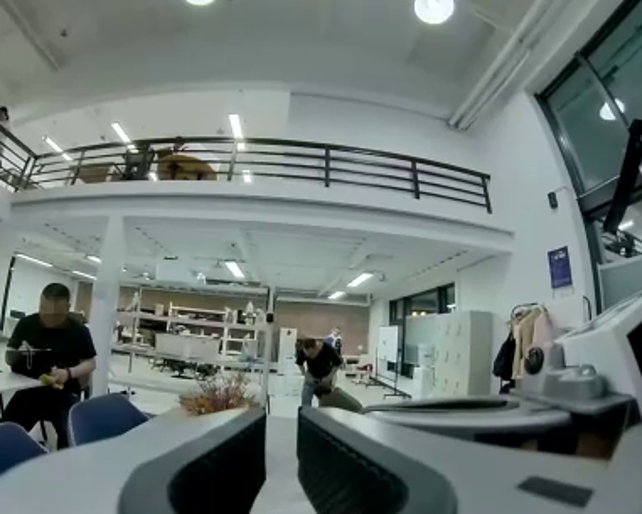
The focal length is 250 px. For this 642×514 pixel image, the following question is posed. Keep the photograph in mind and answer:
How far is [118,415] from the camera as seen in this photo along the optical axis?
24.51 inches

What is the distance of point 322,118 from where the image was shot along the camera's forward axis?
382.0 cm

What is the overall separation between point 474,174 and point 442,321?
2.404 m

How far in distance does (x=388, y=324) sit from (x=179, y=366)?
4892 mm

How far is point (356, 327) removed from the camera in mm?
5907

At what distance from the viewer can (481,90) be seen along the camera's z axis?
3397mm

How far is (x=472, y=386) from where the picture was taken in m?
3.204

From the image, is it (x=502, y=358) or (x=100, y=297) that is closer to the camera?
(x=100, y=297)

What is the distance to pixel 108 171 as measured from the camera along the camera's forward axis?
3.026 meters

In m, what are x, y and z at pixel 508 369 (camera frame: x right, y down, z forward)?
(2.209, 1.221, 2.513)

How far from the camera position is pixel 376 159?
363.2 cm

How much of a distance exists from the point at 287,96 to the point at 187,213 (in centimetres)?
330.5

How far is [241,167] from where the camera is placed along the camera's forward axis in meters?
3.281

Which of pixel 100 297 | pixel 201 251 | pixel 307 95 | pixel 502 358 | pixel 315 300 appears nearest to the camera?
pixel 100 297

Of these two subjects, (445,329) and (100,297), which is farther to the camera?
(445,329)

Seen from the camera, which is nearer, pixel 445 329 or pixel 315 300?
pixel 445 329

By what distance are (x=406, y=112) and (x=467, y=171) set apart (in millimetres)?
1421

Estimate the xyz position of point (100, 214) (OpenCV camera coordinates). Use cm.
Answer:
(-276.1, -62.7, 254.1)

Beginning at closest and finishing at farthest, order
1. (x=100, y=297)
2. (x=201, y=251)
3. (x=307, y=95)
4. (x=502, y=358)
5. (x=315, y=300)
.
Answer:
(x=100, y=297) → (x=502, y=358) → (x=307, y=95) → (x=201, y=251) → (x=315, y=300)

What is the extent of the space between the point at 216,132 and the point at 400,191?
14.053 feet

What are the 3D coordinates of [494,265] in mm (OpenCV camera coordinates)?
(2700, 73, 3697)

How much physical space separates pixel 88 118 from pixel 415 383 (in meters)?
9.038

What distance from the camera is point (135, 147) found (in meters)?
3.142
